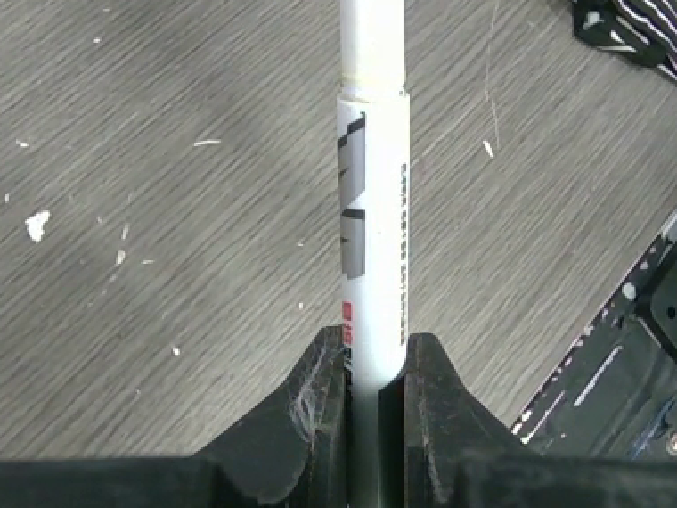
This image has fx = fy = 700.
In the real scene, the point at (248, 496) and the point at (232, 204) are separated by 225 millimetres, point to point.
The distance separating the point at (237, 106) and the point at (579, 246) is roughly 171 millimetres.
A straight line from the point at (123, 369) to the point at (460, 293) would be 139 millimetres long.
